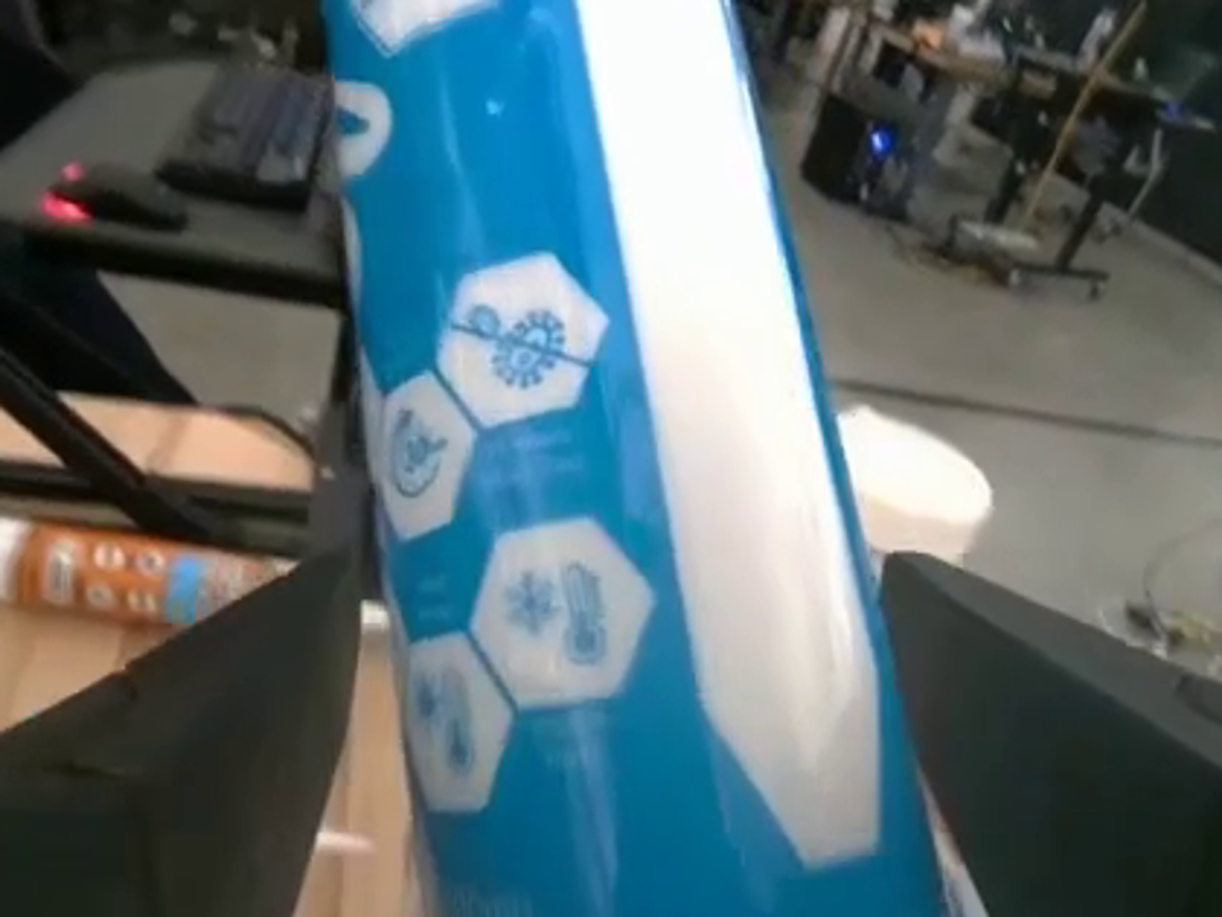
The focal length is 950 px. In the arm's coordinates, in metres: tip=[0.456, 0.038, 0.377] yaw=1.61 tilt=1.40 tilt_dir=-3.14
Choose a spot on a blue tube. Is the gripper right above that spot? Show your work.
Blue tube: at (664, 778)
Going straight down, the gripper lands at: (627, 587)
Gap right in the picture ≈ 0.002 m
Gap up in the picture ≈ -0.025 m
Picture right, in the arm's axes = (cos(yaw), sin(yaw)) = (cos(1.61), sin(1.61)) = (-0.039, 0.999)
Picture up, in the arm's axes = (-sin(yaw), cos(yaw)) = (-0.999, -0.039)
Move = gap right * picture right + gap up * picture up = 0.002 * (-0.039, 0.999) + (-0.025) * (-0.999, -0.039) = (0.025, 0.003) m
Goal = tip + move = (0.456, 0.038) + (0.025, 0.003) = (0.481, 0.041) m
Distance to move = sqrt(0.025^2 + 0.003^2) = 0.025 m
Lined up (within 0.02 m)? 0.025 >= 0.02, so no
